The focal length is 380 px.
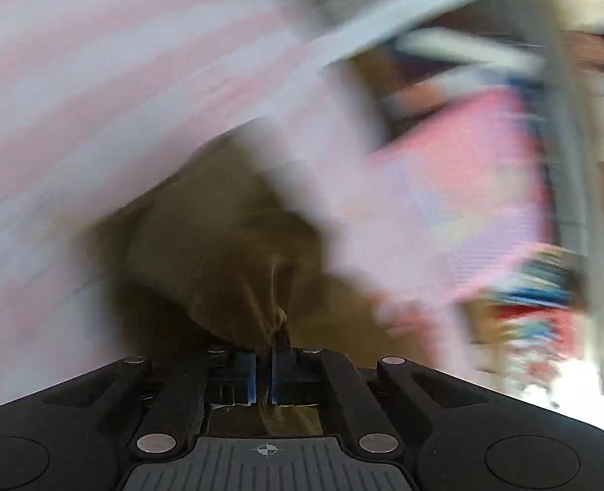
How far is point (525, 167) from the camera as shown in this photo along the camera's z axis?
0.504 metres

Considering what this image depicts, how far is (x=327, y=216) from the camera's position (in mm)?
345

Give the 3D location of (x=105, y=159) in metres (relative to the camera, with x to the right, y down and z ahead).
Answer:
(-0.103, -0.046, 0.179)

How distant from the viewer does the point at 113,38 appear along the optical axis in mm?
196

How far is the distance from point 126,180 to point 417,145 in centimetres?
39.1

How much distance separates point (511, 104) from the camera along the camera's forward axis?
19.16 inches

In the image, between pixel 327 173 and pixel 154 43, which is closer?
pixel 154 43

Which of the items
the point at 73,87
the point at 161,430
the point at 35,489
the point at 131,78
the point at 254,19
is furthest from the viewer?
the point at 254,19

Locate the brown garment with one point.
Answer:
(227, 246)

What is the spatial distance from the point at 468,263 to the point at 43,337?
59.0 centimetres

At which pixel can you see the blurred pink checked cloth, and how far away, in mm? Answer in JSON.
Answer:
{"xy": [38, 94], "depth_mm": 149}

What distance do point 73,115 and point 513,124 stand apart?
1.754 ft

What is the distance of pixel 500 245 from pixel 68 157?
608 mm

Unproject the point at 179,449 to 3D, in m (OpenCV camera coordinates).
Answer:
(-0.021, 0.036, 0.057)

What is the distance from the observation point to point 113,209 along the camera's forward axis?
0.582ft

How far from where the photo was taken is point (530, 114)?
48.9 cm

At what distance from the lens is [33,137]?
14.5 centimetres

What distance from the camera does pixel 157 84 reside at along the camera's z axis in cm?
21.9

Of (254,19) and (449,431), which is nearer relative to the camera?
(449,431)
